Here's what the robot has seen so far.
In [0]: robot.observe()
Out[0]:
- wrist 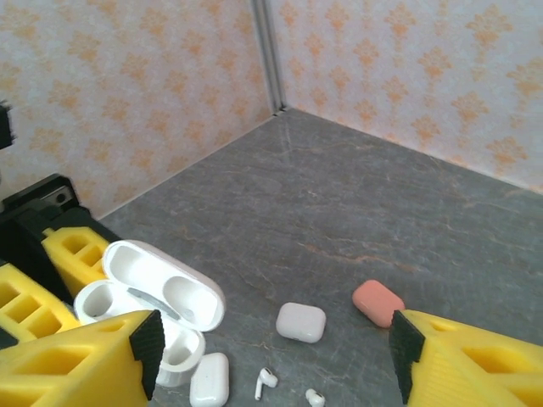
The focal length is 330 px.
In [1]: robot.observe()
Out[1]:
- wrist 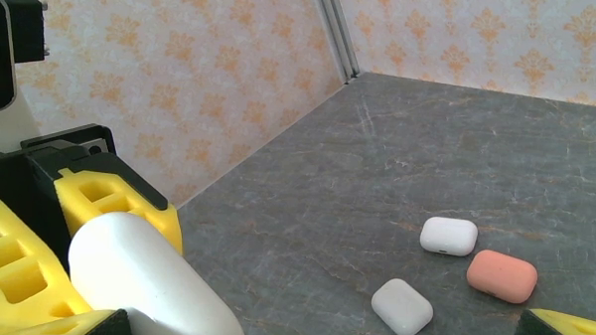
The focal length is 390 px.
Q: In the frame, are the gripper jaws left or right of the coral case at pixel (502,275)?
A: left
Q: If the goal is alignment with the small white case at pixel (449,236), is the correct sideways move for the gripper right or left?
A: right
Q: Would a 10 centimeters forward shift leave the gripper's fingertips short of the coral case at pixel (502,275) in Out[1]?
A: yes
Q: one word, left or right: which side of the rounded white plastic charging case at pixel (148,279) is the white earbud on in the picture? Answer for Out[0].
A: right
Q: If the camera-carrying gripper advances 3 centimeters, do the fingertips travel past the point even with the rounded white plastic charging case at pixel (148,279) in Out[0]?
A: no
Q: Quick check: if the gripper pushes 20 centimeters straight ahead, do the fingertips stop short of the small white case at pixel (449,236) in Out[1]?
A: yes
